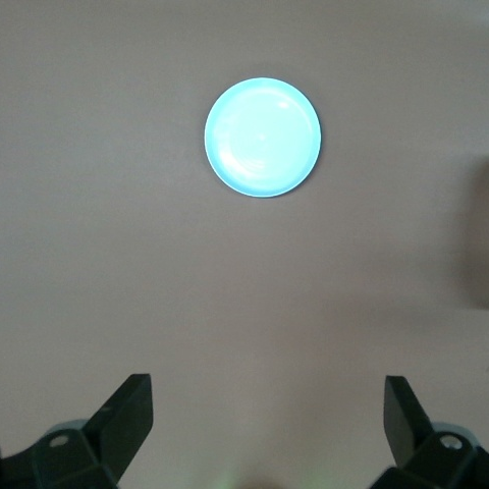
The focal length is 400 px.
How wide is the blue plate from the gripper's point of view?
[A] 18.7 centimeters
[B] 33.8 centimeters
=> A
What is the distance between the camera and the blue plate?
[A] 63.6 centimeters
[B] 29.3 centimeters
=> A
